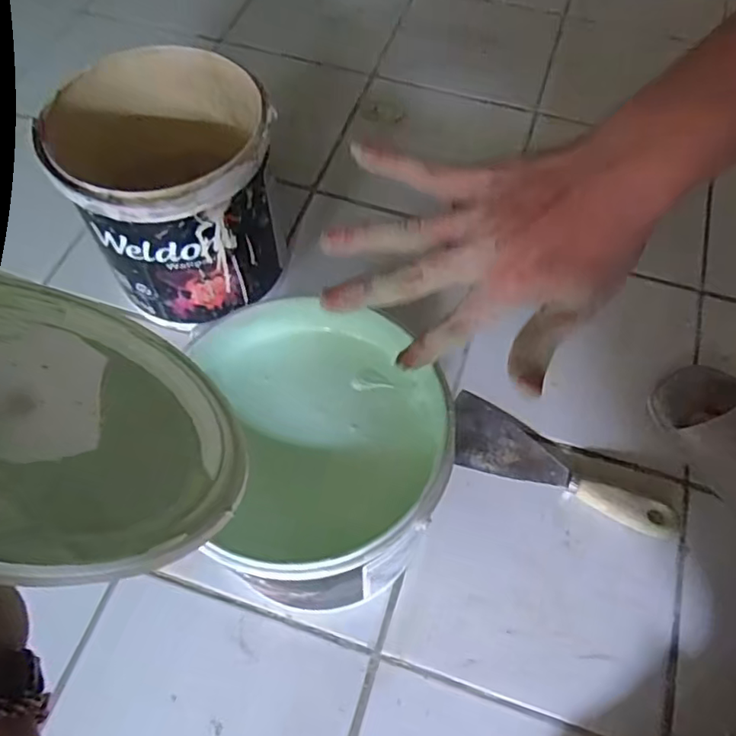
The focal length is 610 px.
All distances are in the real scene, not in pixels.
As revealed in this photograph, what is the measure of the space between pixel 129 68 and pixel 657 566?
614 millimetres

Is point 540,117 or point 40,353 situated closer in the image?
point 40,353

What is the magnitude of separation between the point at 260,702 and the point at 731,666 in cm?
36.0

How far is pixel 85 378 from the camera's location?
0.937 feet

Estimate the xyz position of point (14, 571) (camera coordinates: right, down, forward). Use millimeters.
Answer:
(-107, 62, 185)

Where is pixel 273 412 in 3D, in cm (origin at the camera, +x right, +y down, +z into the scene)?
(-6.2, 3.0, 40.4)

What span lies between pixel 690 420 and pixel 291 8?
0.728 m

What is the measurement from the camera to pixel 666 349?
0.645 meters

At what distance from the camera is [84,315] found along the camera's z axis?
0.318 meters

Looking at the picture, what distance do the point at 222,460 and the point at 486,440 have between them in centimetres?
31.4

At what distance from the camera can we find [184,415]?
30.0cm

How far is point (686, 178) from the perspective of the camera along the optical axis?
0.911 feet

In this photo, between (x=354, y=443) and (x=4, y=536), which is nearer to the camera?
(x=4, y=536)

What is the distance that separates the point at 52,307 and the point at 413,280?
7.29 inches

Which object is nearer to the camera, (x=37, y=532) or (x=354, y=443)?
(x=37, y=532)

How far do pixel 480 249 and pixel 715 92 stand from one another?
0.391 feet

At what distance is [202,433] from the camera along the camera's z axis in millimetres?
293

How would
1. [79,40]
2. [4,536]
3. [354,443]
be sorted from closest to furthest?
[4,536] < [354,443] < [79,40]

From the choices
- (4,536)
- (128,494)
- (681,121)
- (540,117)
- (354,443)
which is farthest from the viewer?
(540,117)

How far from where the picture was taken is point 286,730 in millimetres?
445

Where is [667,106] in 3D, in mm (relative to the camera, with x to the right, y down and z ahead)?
(131, -115, 267)

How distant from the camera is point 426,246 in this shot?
1.050ft

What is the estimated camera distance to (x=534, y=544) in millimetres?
507
